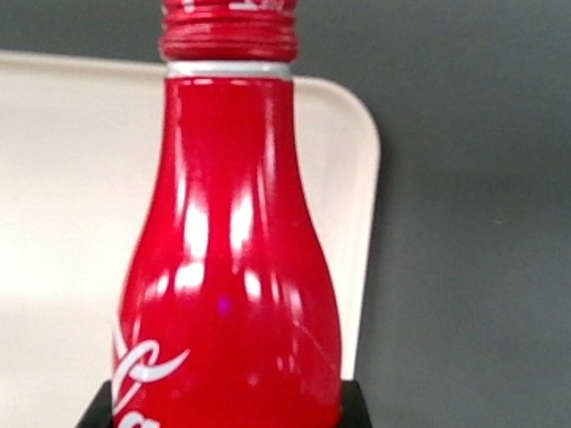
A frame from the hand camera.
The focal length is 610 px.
What is the depth value of the surface at (57, 98)?
(A) 30.5 centimetres
(B) 72.3 centimetres
(C) 47.0 centimetres
(A) 30.5 centimetres

Say which is more distant from the camera: the surface at (478, 56) or the surface at (262, 420).
(A) the surface at (478, 56)
(B) the surface at (262, 420)
(A) the surface at (478, 56)

What is the direct line distance between the surface at (57, 98) and the surface at (103, 32)?
(A) 7.8 centimetres
(B) 4.1 centimetres
(B) 4.1 centimetres

What's the camera's distance to the surface at (103, 32)?
(A) 30.6 centimetres
(B) 4.3 centimetres
(C) 8.3 centimetres
(D) 16.0 centimetres
(A) 30.6 centimetres

